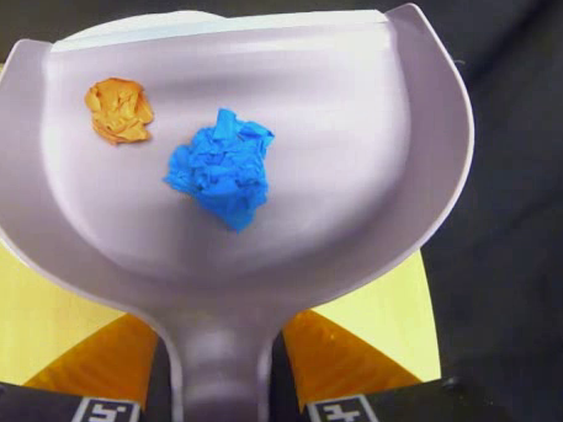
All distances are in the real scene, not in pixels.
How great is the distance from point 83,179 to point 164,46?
75 millimetres

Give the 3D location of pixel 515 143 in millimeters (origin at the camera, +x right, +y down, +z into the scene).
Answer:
(385, -99, 554)

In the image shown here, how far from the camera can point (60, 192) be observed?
0.487 feet

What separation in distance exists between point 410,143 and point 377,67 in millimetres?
41

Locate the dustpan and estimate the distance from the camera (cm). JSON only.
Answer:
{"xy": [365, 170], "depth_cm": 15.3}

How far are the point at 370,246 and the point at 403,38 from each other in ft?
0.33

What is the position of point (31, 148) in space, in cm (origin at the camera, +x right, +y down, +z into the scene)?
(-10.6, -2.6, 14.3)

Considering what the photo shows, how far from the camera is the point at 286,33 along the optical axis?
0.15 metres

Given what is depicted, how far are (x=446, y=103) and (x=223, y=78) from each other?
9.2 centimetres

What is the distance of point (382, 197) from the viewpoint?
0.15 metres

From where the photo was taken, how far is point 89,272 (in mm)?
125

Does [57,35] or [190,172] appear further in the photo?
[57,35]

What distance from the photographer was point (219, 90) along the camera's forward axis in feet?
0.51

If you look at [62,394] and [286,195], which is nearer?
[62,394]

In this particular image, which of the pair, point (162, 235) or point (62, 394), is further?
point (162, 235)

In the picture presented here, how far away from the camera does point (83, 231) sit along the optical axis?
0.15m

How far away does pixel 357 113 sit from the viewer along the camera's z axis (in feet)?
0.51

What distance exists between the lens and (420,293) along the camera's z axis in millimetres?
337
